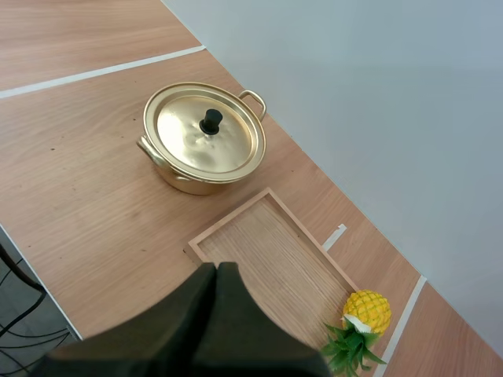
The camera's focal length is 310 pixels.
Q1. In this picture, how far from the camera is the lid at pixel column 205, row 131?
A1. Around 16in.

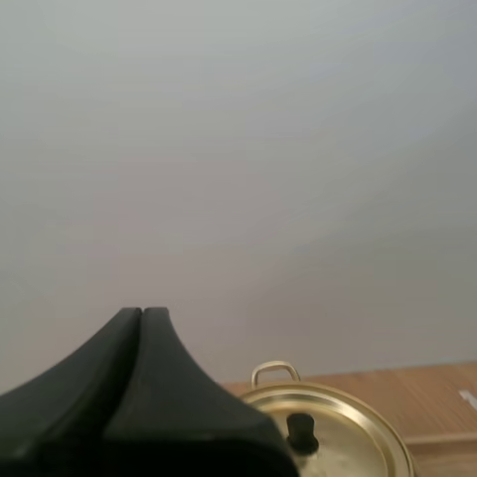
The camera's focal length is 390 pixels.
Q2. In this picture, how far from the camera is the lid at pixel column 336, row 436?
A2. Around 13in.

